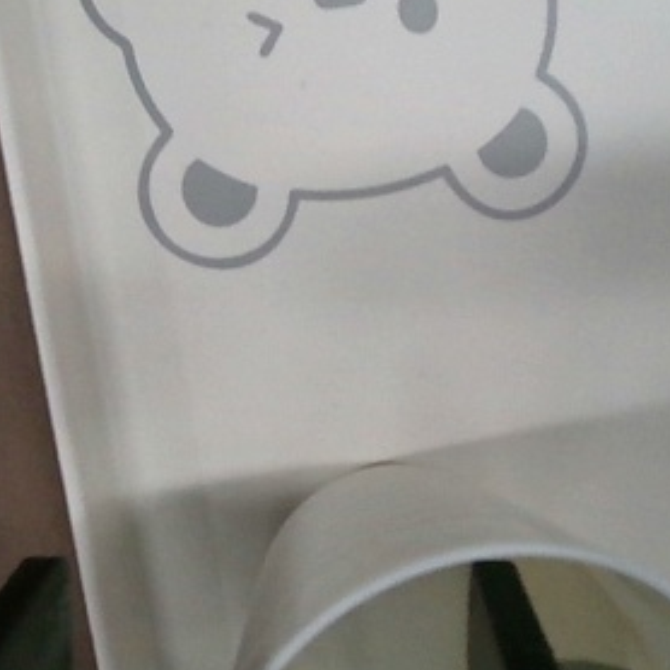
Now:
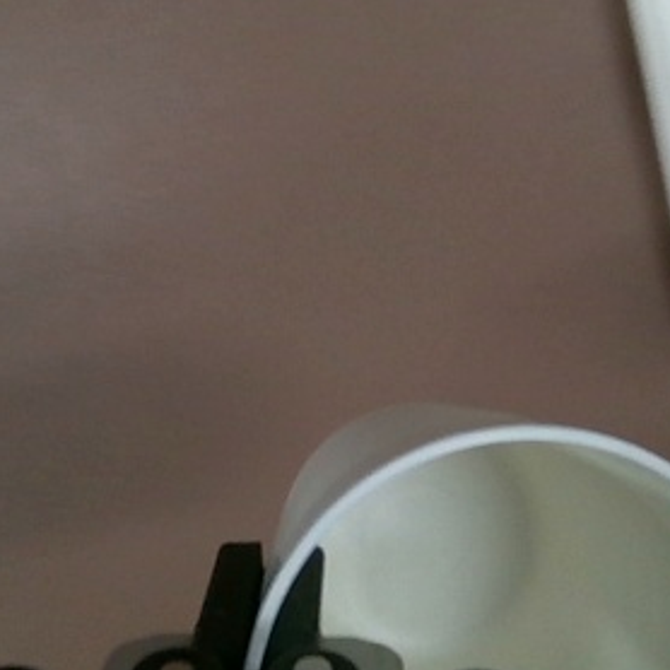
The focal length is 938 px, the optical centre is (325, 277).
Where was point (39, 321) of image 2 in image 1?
out of view
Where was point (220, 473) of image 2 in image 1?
out of view
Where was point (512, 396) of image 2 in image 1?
out of view
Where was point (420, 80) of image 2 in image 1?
out of view
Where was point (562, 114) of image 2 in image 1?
out of view
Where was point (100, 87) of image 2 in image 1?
out of view
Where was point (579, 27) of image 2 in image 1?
out of view
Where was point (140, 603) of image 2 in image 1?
out of view
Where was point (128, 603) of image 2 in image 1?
out of view
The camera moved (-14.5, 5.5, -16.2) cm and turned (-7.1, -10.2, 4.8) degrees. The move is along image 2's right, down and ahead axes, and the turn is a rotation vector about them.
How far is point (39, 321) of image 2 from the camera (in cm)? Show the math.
Same point in image 1: out of view, so can't triangulate
Depth ≈ 39.9 cm
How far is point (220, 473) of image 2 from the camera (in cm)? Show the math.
Same point in image 1: out of view, so can't triangulate
Depth ≈ 40.4 cm
